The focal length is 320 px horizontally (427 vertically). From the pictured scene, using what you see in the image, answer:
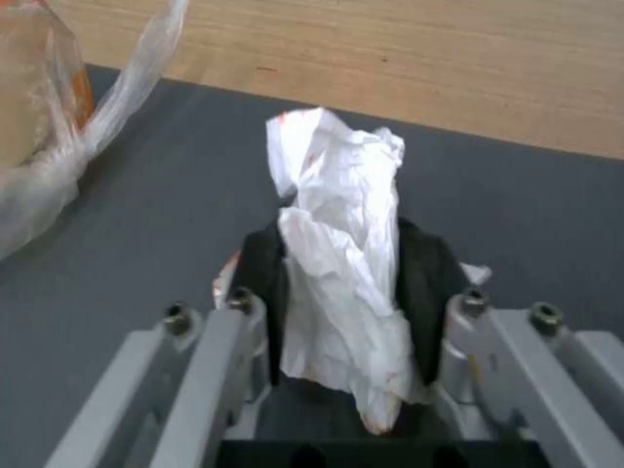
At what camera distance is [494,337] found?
2.77 inches

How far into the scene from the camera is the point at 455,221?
0.14 metres

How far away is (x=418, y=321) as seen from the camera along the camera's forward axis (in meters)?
0.09

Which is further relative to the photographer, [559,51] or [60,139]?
[559,51]

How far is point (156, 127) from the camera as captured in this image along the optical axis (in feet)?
0.49

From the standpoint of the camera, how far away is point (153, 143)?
14.5cm

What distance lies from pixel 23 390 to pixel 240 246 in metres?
0.07

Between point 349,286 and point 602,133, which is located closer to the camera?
point 349,286

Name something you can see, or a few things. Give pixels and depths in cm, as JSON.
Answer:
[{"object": "crumpled white tissue", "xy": [340, 260], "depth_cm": 9.9}]

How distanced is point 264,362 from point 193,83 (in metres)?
0.13

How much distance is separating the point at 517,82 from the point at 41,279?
0.901ft

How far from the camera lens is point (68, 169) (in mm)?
121

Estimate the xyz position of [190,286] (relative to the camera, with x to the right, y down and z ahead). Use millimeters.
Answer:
(-43, 14, 111)

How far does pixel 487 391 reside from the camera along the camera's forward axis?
0.240ft

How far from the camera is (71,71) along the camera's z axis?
0.434 ft

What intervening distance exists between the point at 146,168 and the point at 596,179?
22.5cm

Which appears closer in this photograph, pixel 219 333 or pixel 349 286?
pixel 219 333

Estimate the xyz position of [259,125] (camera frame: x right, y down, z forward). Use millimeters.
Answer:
(-27, -42, 160)
